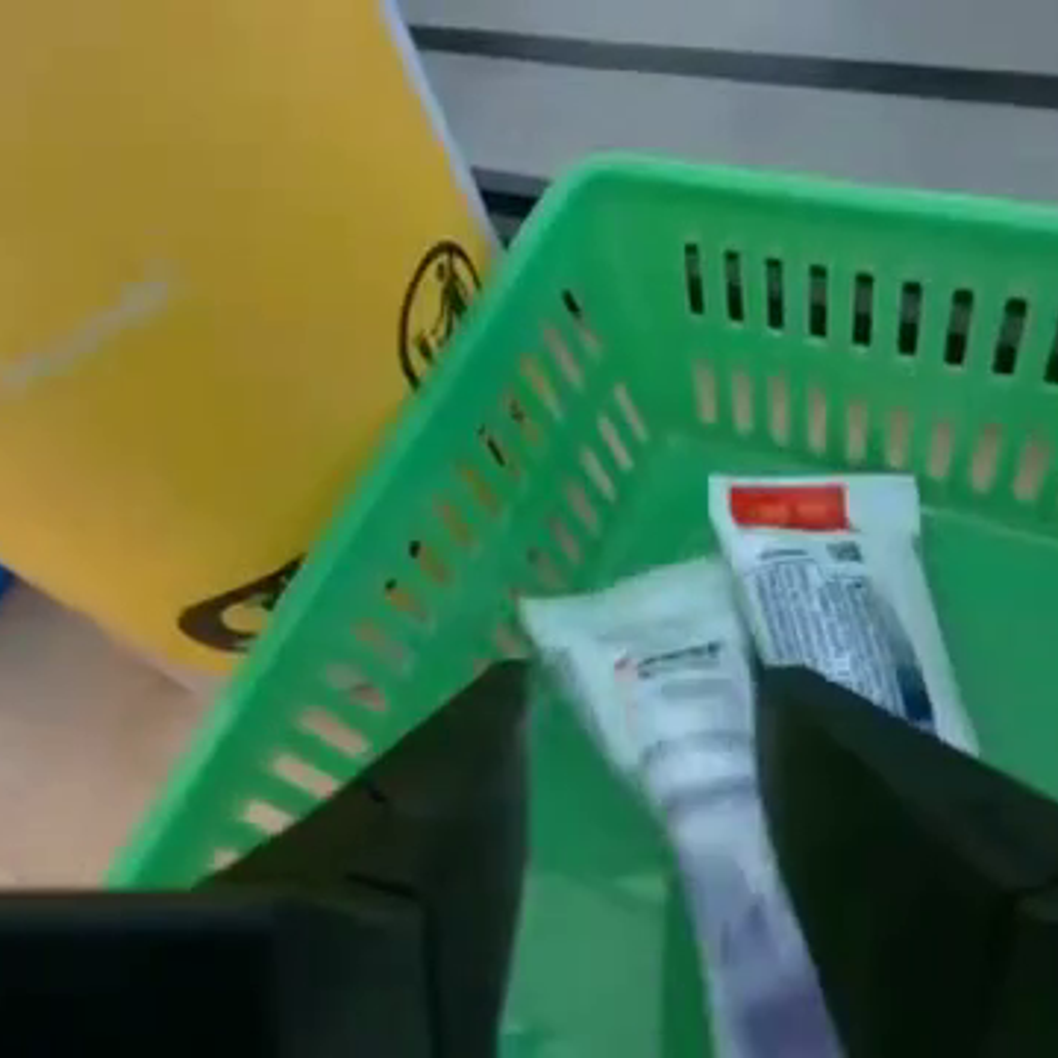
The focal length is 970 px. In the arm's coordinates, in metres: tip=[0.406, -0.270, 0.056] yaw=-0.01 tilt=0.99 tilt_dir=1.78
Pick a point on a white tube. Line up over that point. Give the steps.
White tube: pixel (677, 747)
Where the gripper would land: (675, 756)
Offset right in the image ~ 0.000 m
Offset up in the image ~ 0.001 m
Image right, in the arm's axes = (cos(yaw), sin(yaw)) = (cos(-0.01), sin(-0.01)) = (1.000, -0.010)
Image up, in the arm's axes = (-sin(yaw), cos(yaw)) = (0.010, 1.000)
Move = offset right * image right + offset up * image up = 0.000 * (1.000, -0.010) + 0.001 * (0.010, 1.000) = (0.000, 0.001) m
Target = tip + move = (0.406, -0.270) + (0.000, 0.001) = (0.406, -0.269) m
Length of the move = sqrt(0.000**2 + 0.001**2) = 0.001 m
Lined up before moving (within 0.02 m)? 0.001 < 0.02, so yes
